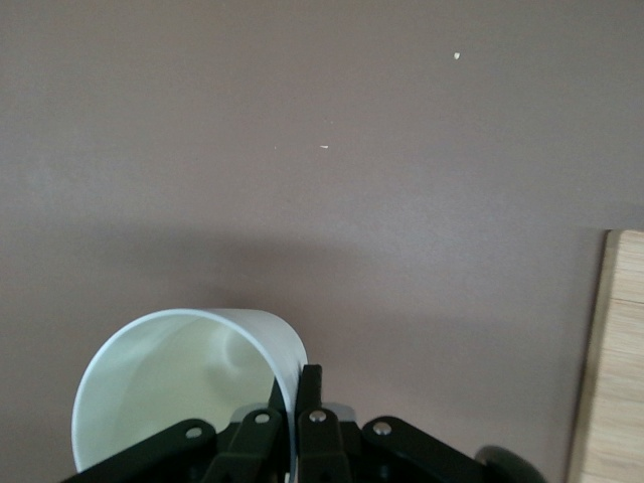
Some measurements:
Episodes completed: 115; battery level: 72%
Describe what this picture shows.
A black gripper holds the side of a white cup above a plain grey-brown surface, with a piece of light wood at the right edge.
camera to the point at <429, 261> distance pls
around 30.3 centimeters
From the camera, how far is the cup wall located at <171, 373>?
around 18.5 centimeters
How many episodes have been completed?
115 episodes
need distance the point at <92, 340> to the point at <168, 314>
around 22.4 centimeters
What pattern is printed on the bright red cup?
The cup is plain white, not red.
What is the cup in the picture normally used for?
It is normally used for holding drinks.
